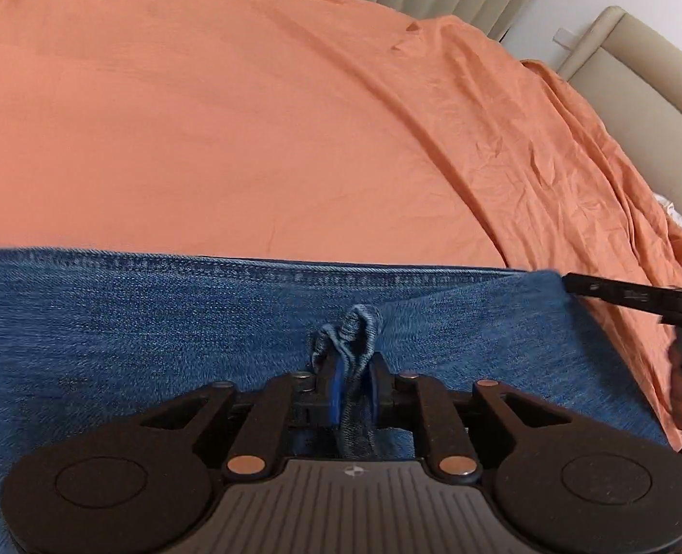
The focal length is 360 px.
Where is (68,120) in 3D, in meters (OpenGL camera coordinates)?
(-0.179, 0.102, -0.170)

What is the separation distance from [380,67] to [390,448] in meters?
0.42

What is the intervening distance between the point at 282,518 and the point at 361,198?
204 millimetres

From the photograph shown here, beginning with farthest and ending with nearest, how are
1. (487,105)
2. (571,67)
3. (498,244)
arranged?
1. (571,67)
2. (487,105)
3. (498,244)

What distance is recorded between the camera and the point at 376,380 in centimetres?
11.4

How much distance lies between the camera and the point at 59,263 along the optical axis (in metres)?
0.11

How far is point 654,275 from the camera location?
15.46 inches

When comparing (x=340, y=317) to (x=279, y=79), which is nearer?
(x=340, y=317)

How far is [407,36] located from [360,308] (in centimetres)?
58.2

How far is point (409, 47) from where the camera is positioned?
0.50 meters

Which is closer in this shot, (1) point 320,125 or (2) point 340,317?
(2) point 340,317

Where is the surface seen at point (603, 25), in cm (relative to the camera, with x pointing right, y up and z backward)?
(105.6, 102.5, -89.6)

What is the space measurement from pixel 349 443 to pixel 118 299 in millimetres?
103

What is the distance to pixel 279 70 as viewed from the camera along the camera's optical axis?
30.2 centimetres

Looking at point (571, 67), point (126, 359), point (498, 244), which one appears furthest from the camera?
point (571, 67)

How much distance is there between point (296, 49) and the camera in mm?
348

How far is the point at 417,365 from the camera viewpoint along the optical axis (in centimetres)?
16.4

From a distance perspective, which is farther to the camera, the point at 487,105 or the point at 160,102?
the point at 487,105

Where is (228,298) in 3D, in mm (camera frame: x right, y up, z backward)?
(-46, -9, -142)

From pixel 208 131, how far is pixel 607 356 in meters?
0.34

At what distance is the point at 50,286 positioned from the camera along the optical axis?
10.7cm

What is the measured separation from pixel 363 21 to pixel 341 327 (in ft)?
1.98

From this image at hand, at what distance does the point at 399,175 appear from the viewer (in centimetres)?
26.3
